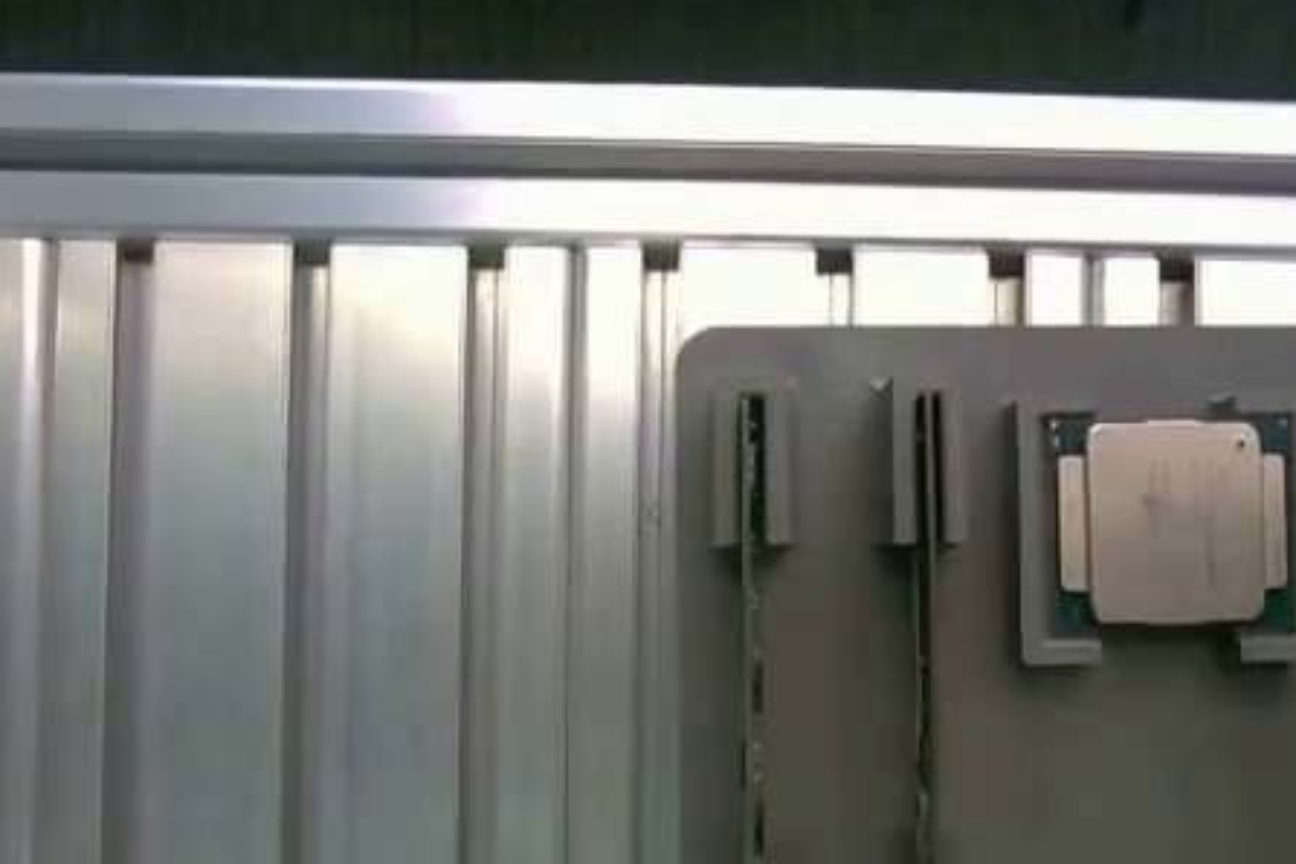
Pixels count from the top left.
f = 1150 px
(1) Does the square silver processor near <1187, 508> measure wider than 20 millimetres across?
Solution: yes
